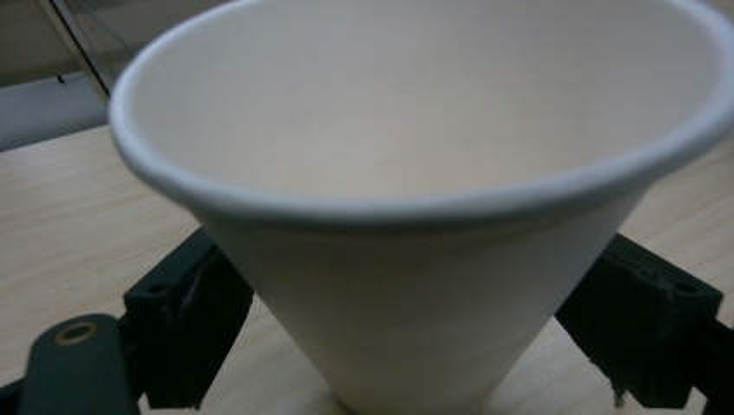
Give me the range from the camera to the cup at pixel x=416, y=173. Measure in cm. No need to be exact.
Roughly 11 cm from the viewpoint.
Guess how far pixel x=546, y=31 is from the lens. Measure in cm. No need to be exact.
About 8 cm from the camera.
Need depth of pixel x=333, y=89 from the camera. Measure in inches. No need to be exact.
Estimated at 4 in.
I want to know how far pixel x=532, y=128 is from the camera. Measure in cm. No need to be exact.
That's 9 cm.
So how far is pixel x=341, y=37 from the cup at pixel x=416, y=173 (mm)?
I'd say 43 mm.
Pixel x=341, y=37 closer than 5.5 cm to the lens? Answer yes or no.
no
